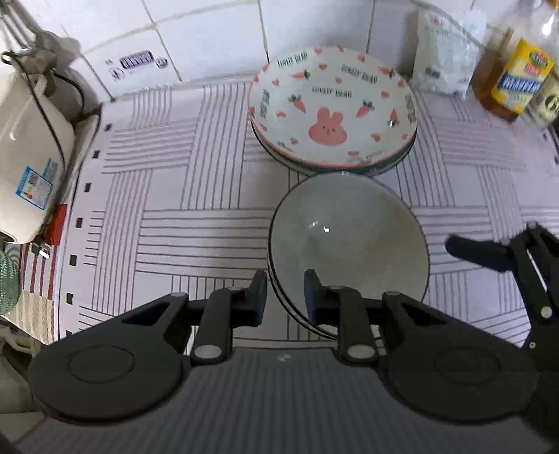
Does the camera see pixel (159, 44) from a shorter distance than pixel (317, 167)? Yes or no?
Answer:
no
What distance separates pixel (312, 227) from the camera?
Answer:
172 millimeters
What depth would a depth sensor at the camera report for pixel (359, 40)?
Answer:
307 millimeters
